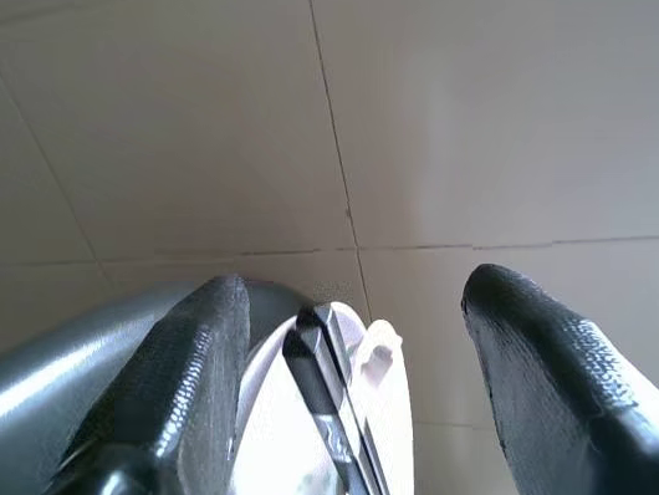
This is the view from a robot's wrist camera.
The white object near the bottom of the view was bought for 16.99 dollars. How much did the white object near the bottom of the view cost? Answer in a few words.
16.99 dollars
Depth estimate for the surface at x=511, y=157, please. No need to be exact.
about 0.31 m
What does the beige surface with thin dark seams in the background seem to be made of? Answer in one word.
Tile
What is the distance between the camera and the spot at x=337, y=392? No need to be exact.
about 0.12 m
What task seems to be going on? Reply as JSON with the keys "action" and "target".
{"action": "reaching toward", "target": "black and silver sticks by a white object"}
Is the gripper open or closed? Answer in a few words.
It is open
